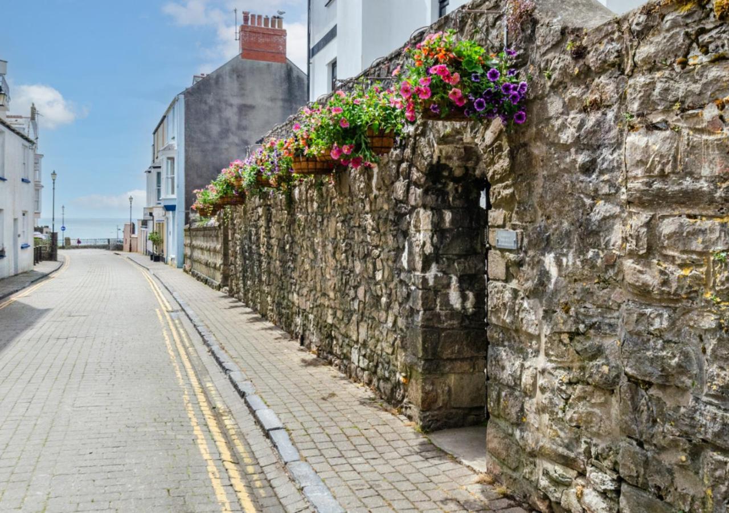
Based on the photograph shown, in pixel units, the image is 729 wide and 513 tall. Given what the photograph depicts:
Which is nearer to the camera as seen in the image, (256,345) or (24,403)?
(24,403)

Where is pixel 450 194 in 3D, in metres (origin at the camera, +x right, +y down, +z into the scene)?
(0.85, -0.61, 6.38)

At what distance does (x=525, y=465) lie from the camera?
472cm

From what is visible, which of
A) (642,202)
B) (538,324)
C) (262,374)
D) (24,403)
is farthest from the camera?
(262,374)

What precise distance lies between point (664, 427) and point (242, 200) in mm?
14629

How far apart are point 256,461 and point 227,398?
91.2 inches

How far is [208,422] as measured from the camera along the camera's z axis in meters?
7.36

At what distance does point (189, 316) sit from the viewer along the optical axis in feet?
49.6

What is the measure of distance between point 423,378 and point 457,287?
96 cm

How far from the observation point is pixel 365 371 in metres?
8.16

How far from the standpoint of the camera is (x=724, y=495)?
298 centimetres

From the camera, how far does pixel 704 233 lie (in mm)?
3051

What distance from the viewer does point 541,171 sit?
4.49m

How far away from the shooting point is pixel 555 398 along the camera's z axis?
4.34m

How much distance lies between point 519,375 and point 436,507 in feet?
3.73

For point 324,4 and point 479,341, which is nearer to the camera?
point 479,341

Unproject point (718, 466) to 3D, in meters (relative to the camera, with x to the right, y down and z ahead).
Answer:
(1.65, 0.98, 3.01)

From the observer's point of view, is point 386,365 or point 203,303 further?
point 203,303

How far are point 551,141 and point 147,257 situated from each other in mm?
46009

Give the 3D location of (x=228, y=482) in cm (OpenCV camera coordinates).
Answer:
(-117, 195, 559)

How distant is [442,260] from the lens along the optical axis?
21.1ft

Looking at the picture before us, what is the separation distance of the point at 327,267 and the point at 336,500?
5183 mm

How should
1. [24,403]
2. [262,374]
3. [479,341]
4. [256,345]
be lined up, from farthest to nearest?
[256,345], [262,374], [24,403], [479,341]
